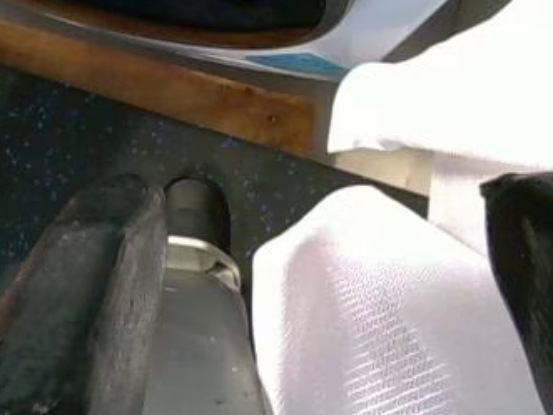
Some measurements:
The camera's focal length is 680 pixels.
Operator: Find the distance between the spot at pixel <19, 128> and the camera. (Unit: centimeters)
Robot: 63.0 centimeters.
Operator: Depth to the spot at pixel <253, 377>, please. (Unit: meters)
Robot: 0.191 meters.
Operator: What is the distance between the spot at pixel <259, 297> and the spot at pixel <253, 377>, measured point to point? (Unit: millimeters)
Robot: 22 millimeters.
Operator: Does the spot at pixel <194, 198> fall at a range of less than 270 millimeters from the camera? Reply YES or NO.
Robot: NO.
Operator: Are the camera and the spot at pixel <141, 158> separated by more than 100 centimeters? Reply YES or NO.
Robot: NO.
